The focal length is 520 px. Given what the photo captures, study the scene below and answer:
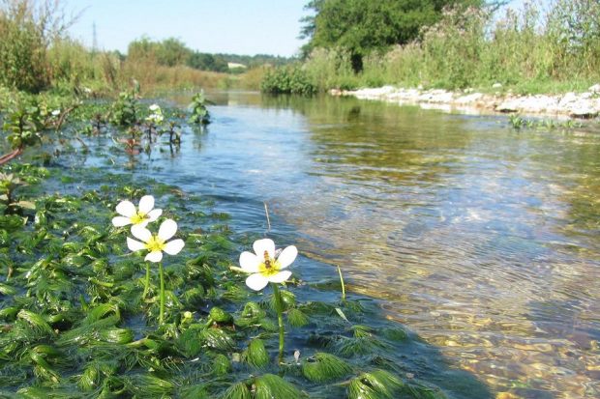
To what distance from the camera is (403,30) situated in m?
40.7

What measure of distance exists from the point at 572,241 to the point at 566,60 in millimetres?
14999

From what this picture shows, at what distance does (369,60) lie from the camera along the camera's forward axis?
3559 centimetres

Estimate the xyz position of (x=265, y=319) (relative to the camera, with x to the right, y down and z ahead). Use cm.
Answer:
(-14, 49, 212)

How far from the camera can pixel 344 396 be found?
5.35 ft

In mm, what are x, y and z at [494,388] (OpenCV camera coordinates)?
(676, 661, 1812)

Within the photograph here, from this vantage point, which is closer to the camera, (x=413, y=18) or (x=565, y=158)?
(x=565, y=158)

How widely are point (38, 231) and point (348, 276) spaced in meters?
1.85

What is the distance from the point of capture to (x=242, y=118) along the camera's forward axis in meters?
13.4

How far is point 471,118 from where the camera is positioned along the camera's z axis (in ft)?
42.1

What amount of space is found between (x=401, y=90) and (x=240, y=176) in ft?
68.8

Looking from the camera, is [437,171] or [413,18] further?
[413,18]

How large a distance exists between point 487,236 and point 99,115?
7.09 meters

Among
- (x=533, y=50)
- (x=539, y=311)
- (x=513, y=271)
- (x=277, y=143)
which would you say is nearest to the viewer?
(x=539, y=311)

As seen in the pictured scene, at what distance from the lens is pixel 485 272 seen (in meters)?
2.91

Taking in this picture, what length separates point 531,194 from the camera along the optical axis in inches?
190

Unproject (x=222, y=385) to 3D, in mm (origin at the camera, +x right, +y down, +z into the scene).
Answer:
(-248, 593, 1651)

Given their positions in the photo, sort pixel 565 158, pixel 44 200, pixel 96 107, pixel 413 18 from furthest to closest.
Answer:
pixel 413 18 > pixel 96 107 > pixel 565 158 > pixel 44 200

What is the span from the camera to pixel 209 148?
7715 mm

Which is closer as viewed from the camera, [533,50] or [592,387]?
[592,387]

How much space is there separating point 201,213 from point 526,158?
4768 mm

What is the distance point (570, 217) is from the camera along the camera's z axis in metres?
4.05

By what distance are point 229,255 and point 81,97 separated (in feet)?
35.9
